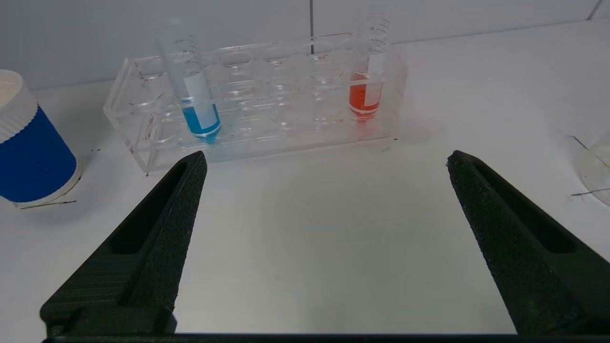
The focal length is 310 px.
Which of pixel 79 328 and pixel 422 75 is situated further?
pixel 422 75

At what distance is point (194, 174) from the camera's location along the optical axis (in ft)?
0.349

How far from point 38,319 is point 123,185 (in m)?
0.119

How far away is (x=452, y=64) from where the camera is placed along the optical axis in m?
0.393

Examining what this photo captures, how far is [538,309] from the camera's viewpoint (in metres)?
0.070

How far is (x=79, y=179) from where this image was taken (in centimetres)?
29.8

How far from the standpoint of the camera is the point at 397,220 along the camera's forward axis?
24.6 cm

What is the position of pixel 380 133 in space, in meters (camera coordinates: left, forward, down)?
(-0.080, 0.315, -0.036)

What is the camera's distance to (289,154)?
11.87 inches

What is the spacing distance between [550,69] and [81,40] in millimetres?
566

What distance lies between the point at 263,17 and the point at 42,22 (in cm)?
24.6

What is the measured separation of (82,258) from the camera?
0.240 m

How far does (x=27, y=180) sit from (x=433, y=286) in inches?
12.86

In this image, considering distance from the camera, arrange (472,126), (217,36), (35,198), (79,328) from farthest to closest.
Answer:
1. (217,36)
2. (472,126)
3. (35,198)
4. (79,328)

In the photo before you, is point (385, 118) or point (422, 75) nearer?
point (385, 118)

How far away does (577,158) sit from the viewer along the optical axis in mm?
280

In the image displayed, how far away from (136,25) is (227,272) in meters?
0.308

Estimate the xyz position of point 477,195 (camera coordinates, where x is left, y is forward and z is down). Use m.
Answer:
(-0.056, 0.097, 0.008)

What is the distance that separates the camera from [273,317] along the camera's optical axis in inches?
8.00

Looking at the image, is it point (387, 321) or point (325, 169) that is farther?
point (325, 169)

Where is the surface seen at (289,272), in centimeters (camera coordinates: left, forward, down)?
(0.9, 22.3, 7.5)

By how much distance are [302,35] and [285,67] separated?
51mm

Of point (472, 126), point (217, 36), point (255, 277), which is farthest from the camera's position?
point (217, 36)
